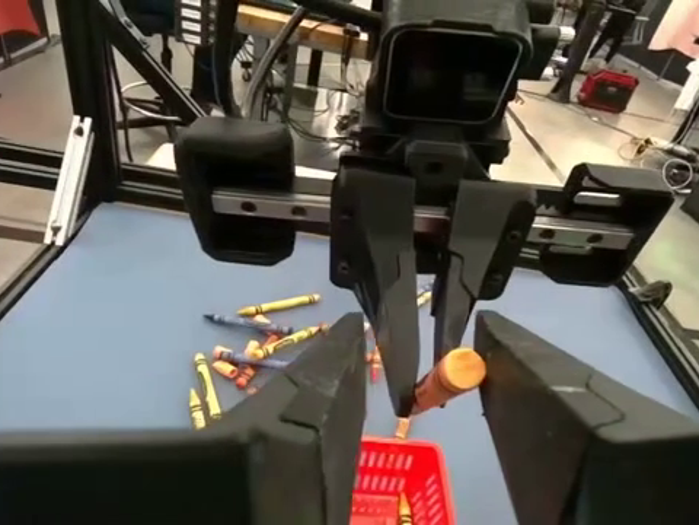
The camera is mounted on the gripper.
Prompt: Find the depth of the spot at pixel column 348, row 465. (in centimetres)
Response: 8.0

Prompt: Along the viewing direction, how far away is the spot at pixel column 533, row 428? (in centimetres)
Response: 7.3

Prompt: The spot at pixel column 463, row 449 nearer to the lens than the spot at pixel column 517, row 359? (yes/no)
Response: no

Prompt: I want the one farther from the camera, the spot at pixel column 386, row 467 or the spot at pixel column 10, row 130.
Response: spot at pixel column 10, row 130

Prompt: Depth reading at the spot at pixel column 328, row 429? (in centimetres)
Response: 6.3

